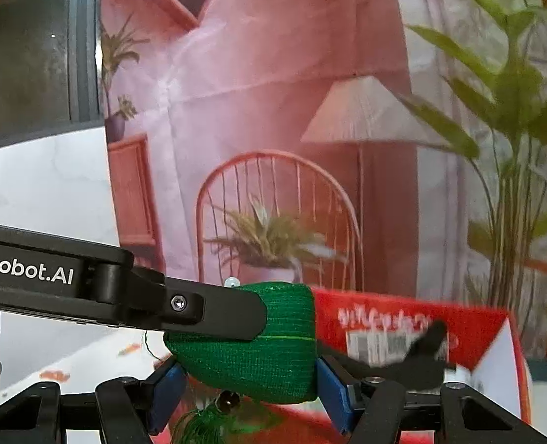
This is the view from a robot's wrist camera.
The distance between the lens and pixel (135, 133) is 98 cm.
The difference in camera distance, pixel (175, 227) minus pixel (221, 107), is 14 cm.
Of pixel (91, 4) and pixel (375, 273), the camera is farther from pixel (91, 4).
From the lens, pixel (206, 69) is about 82 cm away.
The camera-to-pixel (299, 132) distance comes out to 74 cm.
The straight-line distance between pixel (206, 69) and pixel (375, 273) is 60 cm.
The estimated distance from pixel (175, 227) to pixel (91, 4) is 115 cm.
